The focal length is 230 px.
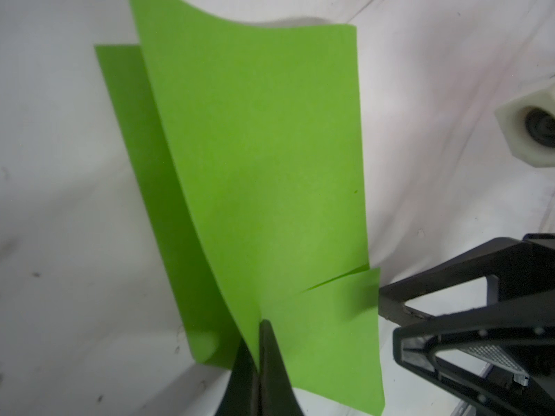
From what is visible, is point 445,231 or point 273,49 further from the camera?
point 445,231

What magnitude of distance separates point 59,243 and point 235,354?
0.236 feet

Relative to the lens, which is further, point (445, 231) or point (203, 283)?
point (445, 231)

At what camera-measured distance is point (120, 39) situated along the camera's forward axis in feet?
0.199

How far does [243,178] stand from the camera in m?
0.086

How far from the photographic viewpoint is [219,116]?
0.077 meters

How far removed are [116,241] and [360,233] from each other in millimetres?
111

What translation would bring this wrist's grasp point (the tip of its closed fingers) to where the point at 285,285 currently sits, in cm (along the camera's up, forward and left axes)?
(1.7, 0.9, -1.2)

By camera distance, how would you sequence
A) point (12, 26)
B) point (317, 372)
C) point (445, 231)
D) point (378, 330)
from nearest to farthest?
point (12, 26) < point (317, 372) < point (378, 330) < point (445, 231)

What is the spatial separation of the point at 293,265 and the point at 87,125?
0.087 metres

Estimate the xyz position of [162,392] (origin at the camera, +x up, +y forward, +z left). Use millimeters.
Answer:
(-61, 81, 41)

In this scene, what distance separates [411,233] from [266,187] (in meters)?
0.115

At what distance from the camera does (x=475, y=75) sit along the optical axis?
19.0cm

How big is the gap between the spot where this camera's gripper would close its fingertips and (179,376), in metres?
0.031

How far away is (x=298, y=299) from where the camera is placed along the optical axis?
0.109m

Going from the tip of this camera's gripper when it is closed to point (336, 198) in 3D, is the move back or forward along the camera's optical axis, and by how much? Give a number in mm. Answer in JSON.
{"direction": "forward", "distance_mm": 19}

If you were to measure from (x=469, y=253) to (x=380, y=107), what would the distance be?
0.302ft

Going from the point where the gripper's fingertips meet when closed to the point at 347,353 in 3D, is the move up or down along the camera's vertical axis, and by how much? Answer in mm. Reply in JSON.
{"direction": "down", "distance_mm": 26}

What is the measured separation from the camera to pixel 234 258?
8.9 cm

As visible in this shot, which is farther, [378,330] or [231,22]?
[378,330]

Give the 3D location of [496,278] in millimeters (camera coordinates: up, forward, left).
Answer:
(-35, 136, -116)

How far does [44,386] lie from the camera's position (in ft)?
0.201

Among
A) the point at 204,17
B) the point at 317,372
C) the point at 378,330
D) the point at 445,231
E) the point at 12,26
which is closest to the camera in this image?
the point at 12,26

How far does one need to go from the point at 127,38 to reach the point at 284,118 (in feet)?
0.182

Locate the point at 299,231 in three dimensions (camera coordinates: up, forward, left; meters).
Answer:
(-0.009, 0.104, -0.009)

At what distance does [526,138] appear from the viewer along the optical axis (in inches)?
4.77

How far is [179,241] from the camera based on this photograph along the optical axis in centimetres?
7.8
